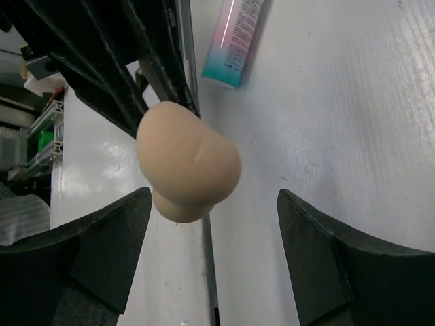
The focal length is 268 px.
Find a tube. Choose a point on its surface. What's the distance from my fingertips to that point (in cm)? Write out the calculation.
Where the fingertips would meet: at (212, 195), depth ≈ 14.9 cm
Tube: at (238, 40), depth ≈ 29.1 cm
Ahead = object depth − fingertip depth = 29.1 − 14.9 = 14.2 cm
Right of the fingertips ≈ 2.2 cm
Down from the fingertips ≈ -15.0 cm
Distance = √(ahead² + right² + down²) = √(14.2² + 2.2² + (-15.0)²) = 20.8 cm
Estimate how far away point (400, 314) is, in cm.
5.2
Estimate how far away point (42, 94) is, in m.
0.78
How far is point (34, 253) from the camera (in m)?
0.06
